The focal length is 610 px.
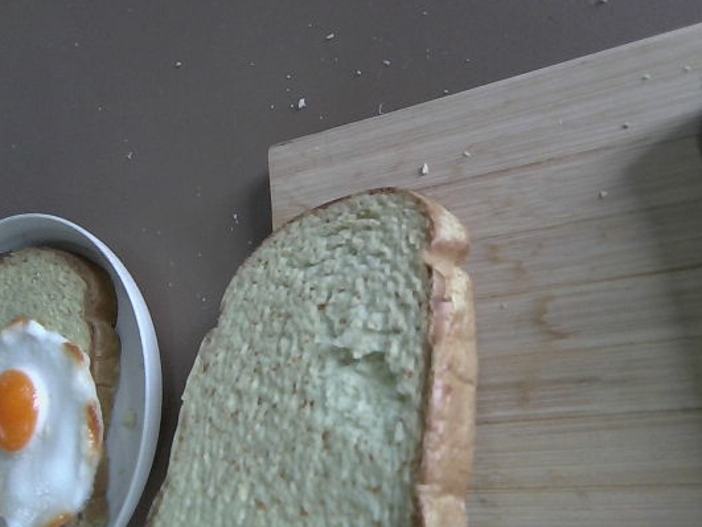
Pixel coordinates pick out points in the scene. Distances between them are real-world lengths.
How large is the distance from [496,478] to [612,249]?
0.302 ft

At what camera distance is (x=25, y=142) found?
0.394m

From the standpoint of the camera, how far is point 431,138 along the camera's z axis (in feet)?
0.831

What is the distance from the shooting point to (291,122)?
30.6cm

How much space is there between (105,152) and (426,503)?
0.294 metres

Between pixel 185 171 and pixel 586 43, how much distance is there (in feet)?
0.683

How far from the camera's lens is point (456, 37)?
10.78 inches

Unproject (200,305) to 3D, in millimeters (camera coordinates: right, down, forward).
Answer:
(-76, 21, 311)

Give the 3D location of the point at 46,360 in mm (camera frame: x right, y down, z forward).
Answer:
(-151, 48, 308)

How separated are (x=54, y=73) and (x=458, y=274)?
0.337 m

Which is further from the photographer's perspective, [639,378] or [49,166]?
[49,166]

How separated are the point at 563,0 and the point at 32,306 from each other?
11.96 inches

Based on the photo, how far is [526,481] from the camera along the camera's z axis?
0.217m

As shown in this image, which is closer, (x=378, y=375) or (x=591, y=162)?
(x=378, y=375)

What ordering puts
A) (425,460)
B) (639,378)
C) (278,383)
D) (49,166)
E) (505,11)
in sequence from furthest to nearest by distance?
(49,166)
(505,11)
(639,378)
(278,383)
(425,460)

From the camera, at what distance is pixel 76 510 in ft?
0.955

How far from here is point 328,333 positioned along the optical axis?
18.1 cm

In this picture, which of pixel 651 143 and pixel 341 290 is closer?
pixel 341 290

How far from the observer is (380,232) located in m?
0.186

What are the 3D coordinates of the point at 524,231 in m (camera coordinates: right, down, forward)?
(0.066, -0.012, 0.230)

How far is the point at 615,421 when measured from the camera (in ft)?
0.681

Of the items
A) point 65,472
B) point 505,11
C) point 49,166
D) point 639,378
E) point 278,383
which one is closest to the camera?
point 278,383

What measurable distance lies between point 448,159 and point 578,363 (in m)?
0.094
